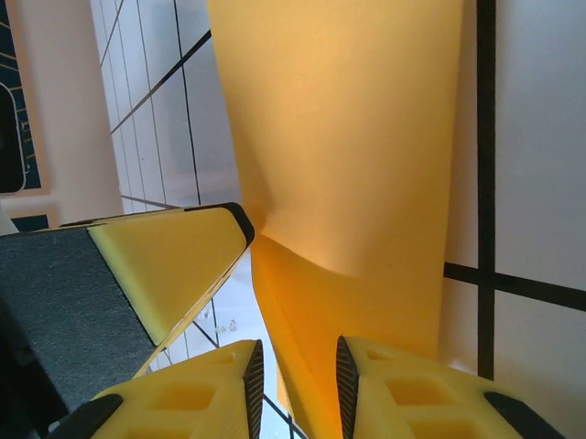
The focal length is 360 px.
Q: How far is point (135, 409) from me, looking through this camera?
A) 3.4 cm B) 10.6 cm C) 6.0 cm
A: C) 6.0 cm
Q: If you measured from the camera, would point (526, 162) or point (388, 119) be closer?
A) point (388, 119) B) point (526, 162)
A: B) point (526, 162)
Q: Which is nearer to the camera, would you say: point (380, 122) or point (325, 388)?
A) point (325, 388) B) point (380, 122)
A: B) point (380, 122)
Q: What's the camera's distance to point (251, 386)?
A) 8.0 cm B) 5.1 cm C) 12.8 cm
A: A) 8.0 cm
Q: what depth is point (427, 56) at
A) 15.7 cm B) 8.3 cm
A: B) 8.3 cm
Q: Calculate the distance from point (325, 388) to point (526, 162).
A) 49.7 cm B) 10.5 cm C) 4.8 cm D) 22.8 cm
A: B) 10.5 cm
